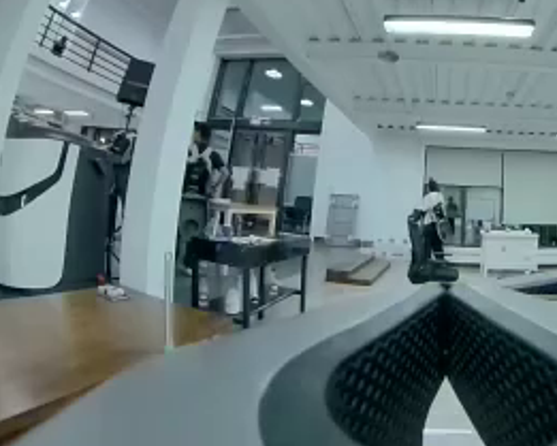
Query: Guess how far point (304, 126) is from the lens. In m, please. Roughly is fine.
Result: 6.51 meters
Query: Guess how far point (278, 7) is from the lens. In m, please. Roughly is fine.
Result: 2.53 meters
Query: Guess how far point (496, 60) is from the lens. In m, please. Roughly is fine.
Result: 2.29 meters
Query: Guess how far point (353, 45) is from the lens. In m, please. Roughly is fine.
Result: 2.98 meters
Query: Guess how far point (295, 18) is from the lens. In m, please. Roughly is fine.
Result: 2.77 meters
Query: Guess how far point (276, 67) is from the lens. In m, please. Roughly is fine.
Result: 7.23 meters
